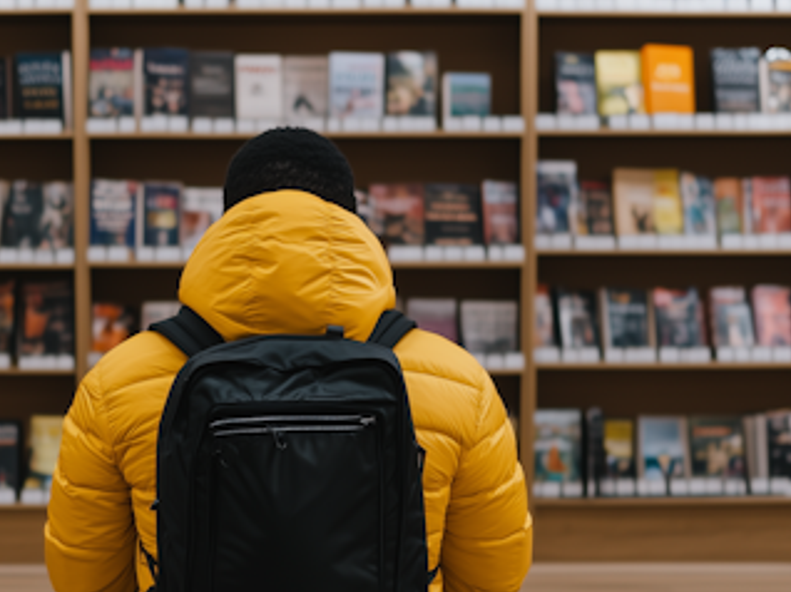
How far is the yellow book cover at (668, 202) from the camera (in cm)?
412.5
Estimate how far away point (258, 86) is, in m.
4.043
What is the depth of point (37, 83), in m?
4.039
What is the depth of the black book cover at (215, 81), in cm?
404.3
